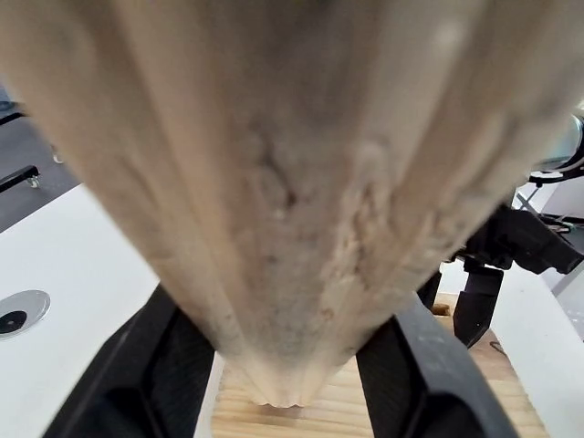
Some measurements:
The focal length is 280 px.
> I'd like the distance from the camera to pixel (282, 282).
about 5.6 centimetres
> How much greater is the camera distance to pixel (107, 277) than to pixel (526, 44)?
about 26.0 centimetres
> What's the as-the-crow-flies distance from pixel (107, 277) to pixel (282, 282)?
about 31.1 centimetres
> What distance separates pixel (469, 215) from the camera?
about 4.8 centimetres
